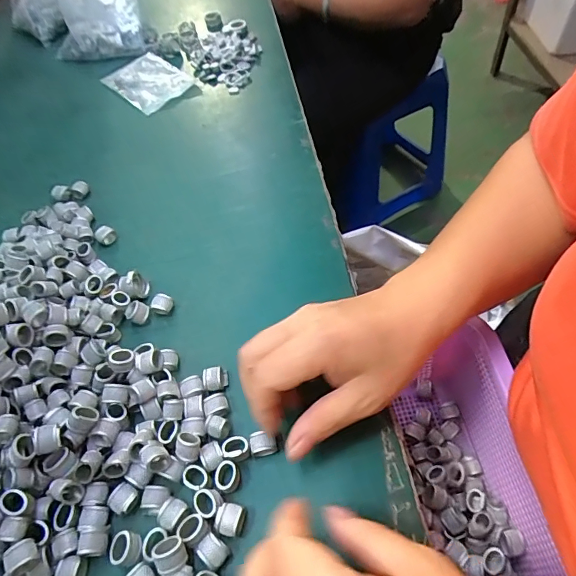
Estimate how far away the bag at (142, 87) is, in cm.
54.8
